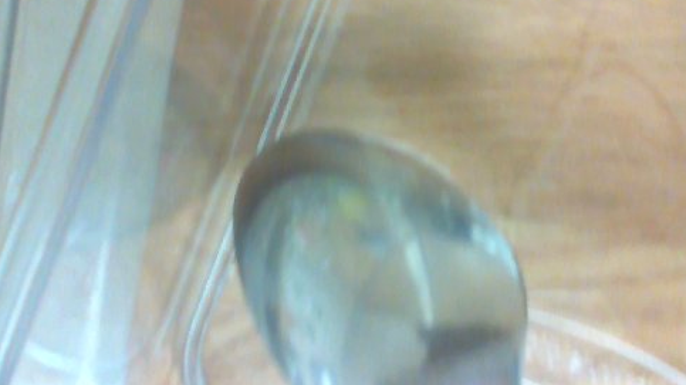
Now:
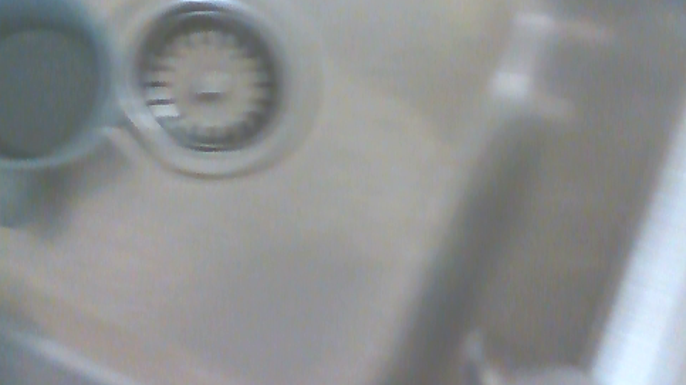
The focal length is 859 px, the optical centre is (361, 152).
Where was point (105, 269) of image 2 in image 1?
out of view
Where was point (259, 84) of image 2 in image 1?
out of view
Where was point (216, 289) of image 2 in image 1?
out of view
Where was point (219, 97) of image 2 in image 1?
out of view
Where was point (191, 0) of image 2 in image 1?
out of view
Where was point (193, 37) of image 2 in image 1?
out of view
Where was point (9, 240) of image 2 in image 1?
out of view
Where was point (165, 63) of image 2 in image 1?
out of view
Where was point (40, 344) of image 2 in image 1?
out of view
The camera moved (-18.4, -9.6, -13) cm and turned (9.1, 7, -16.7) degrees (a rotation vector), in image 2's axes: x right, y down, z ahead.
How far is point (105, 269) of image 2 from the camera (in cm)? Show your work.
Match in image 1: out of view, so can't triangulate
Depth ~ 47.2 cm
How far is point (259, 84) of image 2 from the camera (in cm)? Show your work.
Match in image 1: out of view, so can't triangulate
Depth ~ 48.3 cm
